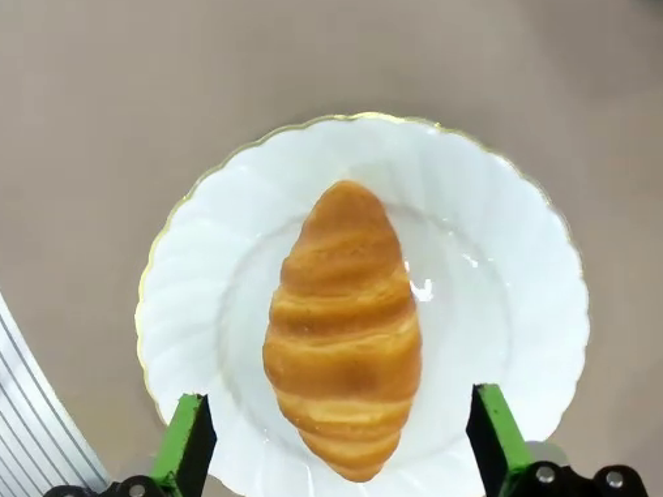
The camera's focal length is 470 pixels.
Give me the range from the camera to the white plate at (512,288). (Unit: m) 0.211 meters from the camera.
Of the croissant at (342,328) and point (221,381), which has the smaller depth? It's the croissant at (342,328).
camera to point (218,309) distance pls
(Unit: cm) About 22.0 centimeters from the camera.
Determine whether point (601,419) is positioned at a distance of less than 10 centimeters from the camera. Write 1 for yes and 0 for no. 0
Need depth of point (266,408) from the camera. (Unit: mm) About 235 millimeters from the camera.
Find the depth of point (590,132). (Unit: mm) Approximately 198 millimeters.
